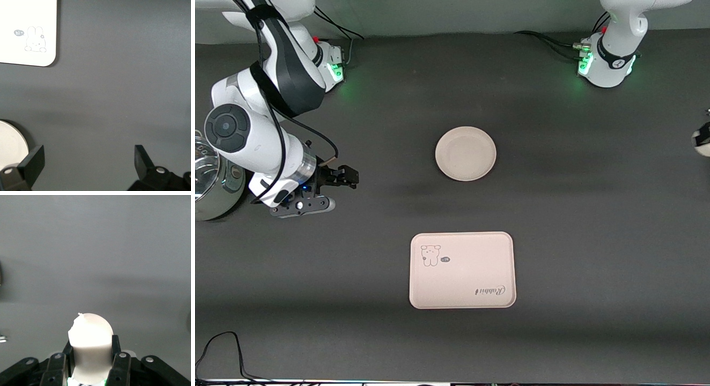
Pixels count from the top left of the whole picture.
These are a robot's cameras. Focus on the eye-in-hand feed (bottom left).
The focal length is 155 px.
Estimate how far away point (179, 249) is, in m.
0.51
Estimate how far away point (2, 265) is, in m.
0.51
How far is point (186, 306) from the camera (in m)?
0.59
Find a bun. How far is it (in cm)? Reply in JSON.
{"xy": [91, 332], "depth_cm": 12.8}
